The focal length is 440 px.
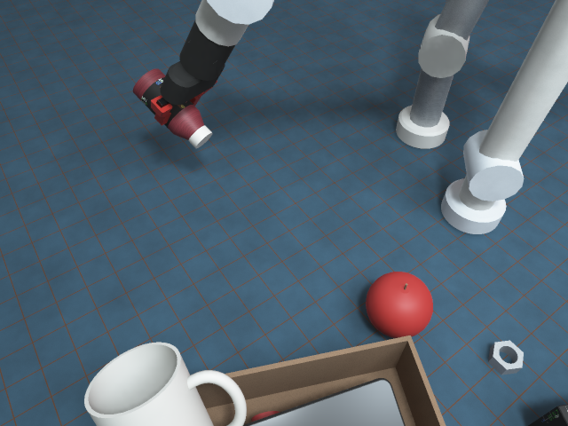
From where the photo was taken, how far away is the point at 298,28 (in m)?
1.00

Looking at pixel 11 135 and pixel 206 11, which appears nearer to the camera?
pixel 206 11

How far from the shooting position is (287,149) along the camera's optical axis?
736 millimetres

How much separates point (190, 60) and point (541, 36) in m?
0.36

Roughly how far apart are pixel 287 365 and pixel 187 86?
31.6 cm

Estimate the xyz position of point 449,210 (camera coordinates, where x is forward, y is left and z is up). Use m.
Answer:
(0.610, -0.237, 0.003)

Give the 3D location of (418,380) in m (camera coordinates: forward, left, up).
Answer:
(0.421, -0.132, -0.164)

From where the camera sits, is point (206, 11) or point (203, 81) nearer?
point (206, 11)

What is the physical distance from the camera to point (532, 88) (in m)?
0.45

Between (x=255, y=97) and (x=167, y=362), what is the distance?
22.33 inches

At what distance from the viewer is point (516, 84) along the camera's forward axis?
0.47m

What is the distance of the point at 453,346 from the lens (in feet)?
1.66

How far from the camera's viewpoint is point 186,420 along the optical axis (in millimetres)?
349

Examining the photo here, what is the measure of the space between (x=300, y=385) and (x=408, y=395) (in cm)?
11.6

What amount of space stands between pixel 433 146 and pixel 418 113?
0.07 meters

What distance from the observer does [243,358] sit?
1.660 ft

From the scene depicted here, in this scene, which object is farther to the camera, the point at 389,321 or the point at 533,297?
the point at 533,297

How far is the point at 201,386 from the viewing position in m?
0.42

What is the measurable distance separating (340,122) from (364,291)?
0.35m

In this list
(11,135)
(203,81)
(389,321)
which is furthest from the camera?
(11,135)

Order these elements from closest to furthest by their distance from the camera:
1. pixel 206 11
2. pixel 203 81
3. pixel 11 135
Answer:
pixel 206 11
pixel 203 81
pixel 11 135

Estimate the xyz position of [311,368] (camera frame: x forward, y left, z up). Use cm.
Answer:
(44.1, -2.8, -15.8)

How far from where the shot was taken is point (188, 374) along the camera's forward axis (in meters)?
0.36
